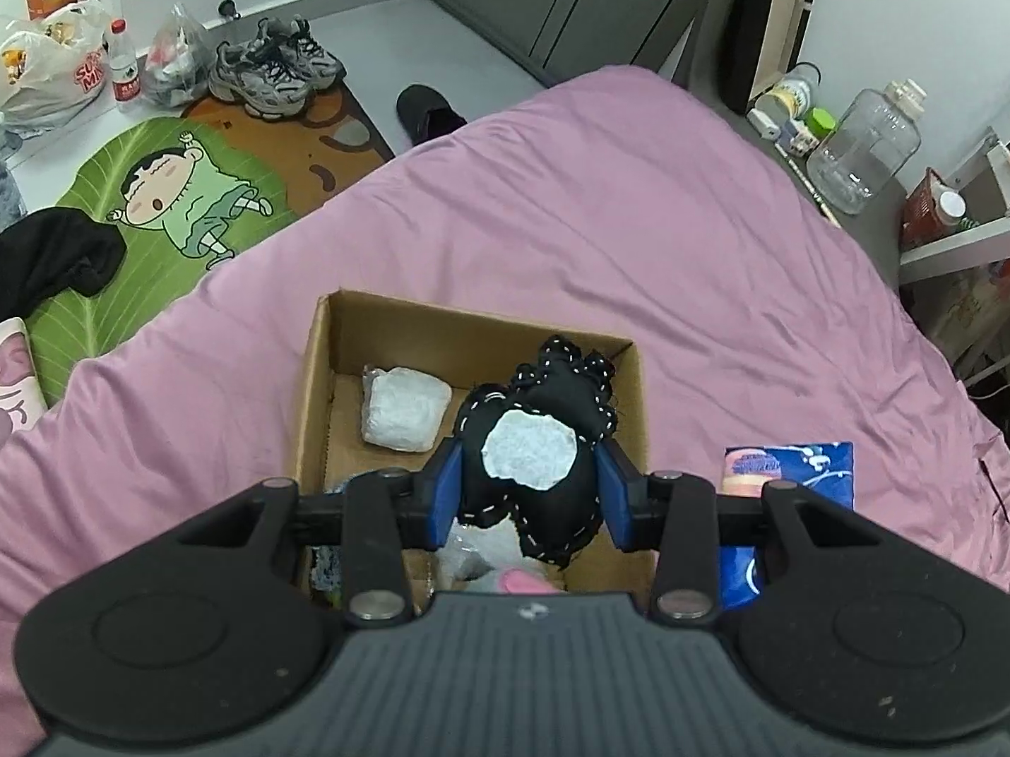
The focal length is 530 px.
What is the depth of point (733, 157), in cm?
53.7
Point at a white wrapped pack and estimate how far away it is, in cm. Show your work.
Pixel: (404, 409)
Edges: (391, 450), (411, 369)
Span in the image = sqrt((411 - 391)^2 + (450 - 369)^2) = 83 px
Actual span: about 4.4 cm
Distance from the camera = focal length * actual span / span in the image = 530 * 4.4 / 83 = 28.1 cm
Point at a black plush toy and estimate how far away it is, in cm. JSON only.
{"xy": [537, 455], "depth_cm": 14.7}
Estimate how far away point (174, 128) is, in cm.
82.2
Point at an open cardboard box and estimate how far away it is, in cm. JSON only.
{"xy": [465, 321], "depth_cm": 24.2}
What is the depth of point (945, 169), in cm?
77.5
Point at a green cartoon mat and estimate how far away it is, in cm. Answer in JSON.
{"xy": [176, 200], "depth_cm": 76.3}
